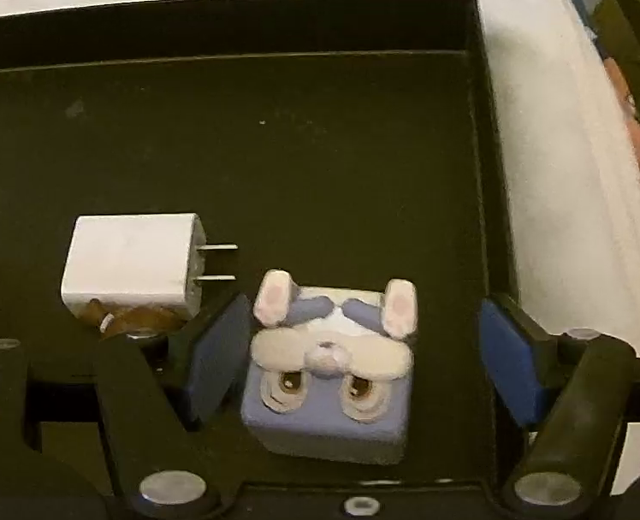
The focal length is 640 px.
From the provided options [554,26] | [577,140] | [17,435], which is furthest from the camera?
[554,26]

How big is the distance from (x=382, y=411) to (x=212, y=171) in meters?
0.138

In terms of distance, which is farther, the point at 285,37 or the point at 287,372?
the point at 285,37

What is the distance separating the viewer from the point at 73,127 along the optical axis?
0.277m

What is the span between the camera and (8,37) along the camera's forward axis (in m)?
0.292

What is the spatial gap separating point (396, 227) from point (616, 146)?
0.300 feet

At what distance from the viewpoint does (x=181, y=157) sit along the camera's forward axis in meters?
0.261

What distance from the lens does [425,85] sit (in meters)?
0.268

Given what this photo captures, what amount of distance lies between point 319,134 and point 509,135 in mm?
77

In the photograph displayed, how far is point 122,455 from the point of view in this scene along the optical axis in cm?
6.6

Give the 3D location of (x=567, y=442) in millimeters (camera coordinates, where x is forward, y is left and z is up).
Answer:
(66, -27, -21)

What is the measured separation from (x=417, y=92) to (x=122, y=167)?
5.13 inches

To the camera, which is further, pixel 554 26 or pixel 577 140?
pixel 554 26

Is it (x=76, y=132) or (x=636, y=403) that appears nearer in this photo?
(x=636, y=403)

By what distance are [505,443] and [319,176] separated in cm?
12.4

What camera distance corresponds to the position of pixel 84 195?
256mm

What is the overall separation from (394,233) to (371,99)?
0.069 meters

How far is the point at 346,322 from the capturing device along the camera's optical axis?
5.95 inches

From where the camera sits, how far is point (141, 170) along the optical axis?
259mm

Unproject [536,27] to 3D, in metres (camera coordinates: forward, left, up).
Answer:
(0.263, -0.098, 0.103)

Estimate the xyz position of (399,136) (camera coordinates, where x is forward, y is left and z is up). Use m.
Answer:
(0.255, -0.032, 0.050)

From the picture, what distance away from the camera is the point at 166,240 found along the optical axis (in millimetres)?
217

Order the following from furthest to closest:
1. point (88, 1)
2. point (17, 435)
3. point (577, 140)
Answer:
point (88, 1), point (577, 140), point (17, 435)
